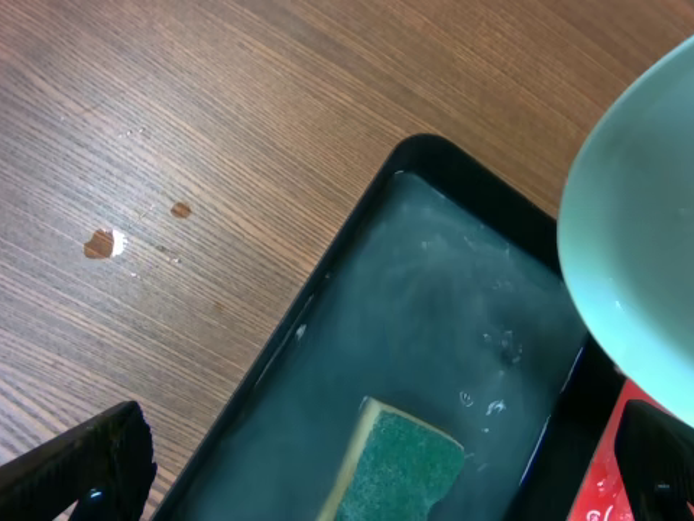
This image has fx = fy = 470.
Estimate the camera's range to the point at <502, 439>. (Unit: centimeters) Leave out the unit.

27.7

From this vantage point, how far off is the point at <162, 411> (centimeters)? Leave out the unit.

24.7

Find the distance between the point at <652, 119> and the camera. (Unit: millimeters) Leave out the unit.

127

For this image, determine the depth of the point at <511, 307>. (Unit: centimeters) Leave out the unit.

29.2

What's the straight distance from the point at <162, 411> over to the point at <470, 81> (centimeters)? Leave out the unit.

27.7

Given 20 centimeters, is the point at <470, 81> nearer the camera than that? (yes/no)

No.

